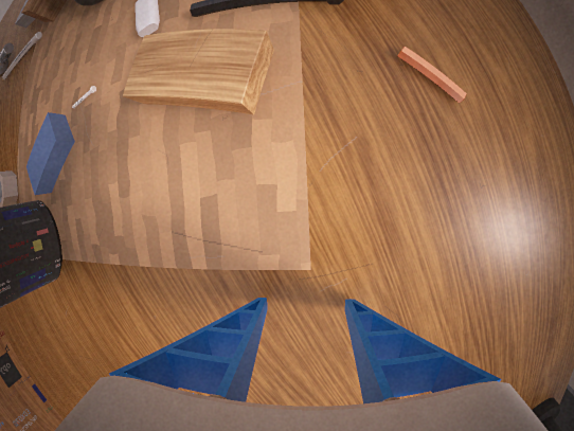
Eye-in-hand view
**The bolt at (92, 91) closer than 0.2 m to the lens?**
Yes.

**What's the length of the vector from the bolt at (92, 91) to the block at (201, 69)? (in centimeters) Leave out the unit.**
10.3

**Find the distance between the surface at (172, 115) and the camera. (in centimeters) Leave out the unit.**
11.4

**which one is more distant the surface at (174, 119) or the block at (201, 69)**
surface at (174, 119)

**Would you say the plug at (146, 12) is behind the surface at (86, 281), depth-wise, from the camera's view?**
No.

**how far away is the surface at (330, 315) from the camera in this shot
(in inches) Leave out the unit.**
4.7

